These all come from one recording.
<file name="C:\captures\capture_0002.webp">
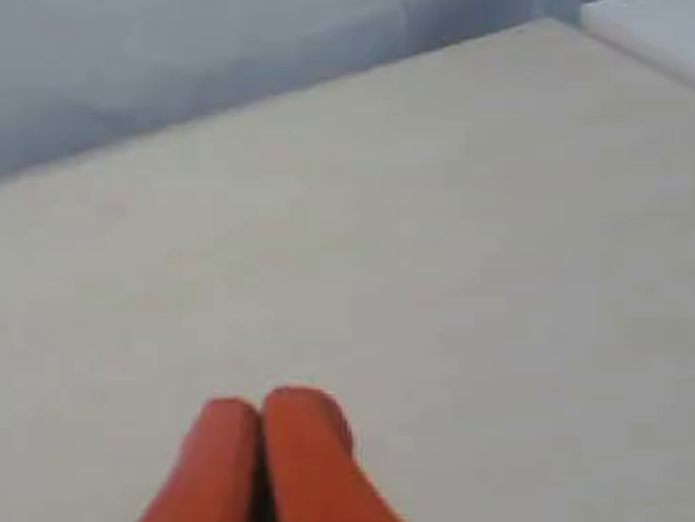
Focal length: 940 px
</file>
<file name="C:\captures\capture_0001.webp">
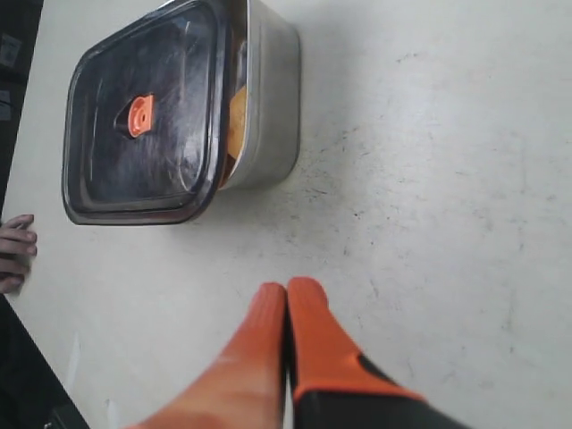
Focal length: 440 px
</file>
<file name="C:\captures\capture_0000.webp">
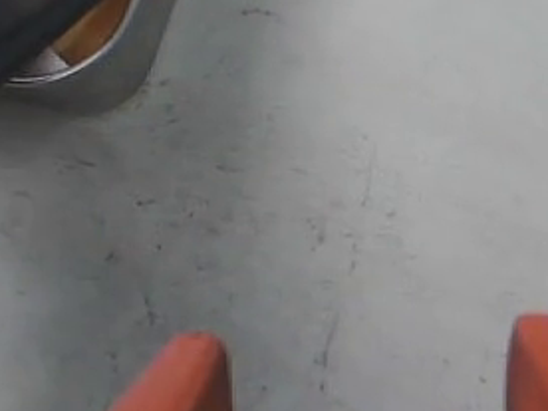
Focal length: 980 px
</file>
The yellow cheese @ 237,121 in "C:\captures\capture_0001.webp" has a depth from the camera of 25.1 cm.
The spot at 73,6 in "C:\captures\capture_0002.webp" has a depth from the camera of 63.7 cm.
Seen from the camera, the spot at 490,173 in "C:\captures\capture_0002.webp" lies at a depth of 53.7 cm.
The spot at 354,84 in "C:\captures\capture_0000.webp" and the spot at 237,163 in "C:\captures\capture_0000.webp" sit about 6.0 cm from each other.
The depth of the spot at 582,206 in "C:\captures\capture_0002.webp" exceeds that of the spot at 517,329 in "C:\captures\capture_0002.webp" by 6.8 cm.
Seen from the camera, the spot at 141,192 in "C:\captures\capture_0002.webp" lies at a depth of 60.1 cm.
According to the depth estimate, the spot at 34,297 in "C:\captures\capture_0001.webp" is 63.1 cm from the camera.
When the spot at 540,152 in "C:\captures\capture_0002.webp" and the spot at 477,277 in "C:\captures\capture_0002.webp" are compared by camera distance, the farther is the spot at 540,152 in "C:\captures\capture_0002.webp".
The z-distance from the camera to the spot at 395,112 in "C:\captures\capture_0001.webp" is 26.0 cm.
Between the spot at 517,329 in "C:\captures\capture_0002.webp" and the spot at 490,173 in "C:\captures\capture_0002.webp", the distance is 13.6 cm.
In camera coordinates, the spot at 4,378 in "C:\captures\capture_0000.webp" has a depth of 40.3 cm.
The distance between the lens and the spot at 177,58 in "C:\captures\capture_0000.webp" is 43.0 cm.
